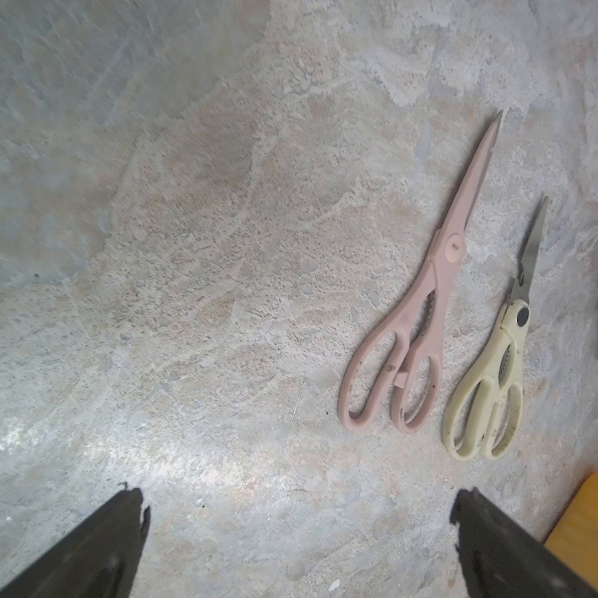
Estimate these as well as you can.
**How far is the scissors at <448, 245> displaced sideways from the gripper fingers? I need it in cm. A rough figure will do.**
9 centimeters right

**How much farther forward along the gripper's axis is the scissors at <448, 245> than the fingertips? I need it in cm. A rough figure will do.**
14 centimeters

